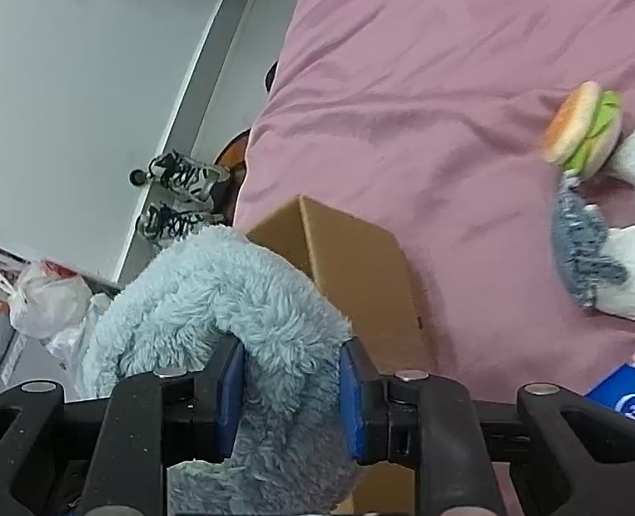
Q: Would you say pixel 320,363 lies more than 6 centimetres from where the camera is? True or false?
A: True.
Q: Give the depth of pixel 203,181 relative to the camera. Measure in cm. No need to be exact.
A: 128 centimetres.
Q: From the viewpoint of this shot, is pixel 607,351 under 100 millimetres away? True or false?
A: False.
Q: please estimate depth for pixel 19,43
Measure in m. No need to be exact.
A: 1.19 metres.
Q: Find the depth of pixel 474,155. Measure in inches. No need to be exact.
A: 14 inches.
